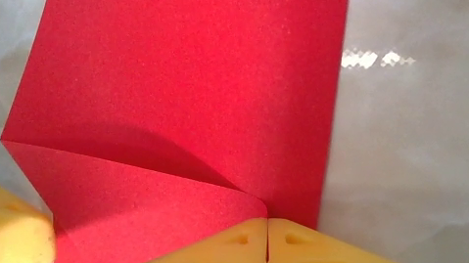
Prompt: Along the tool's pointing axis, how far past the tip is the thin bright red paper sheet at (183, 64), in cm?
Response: It's 2.7 centimeters.

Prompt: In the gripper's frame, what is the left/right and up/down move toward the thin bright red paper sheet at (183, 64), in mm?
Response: You'd move 23 millimeters left and 35 millimeters up.

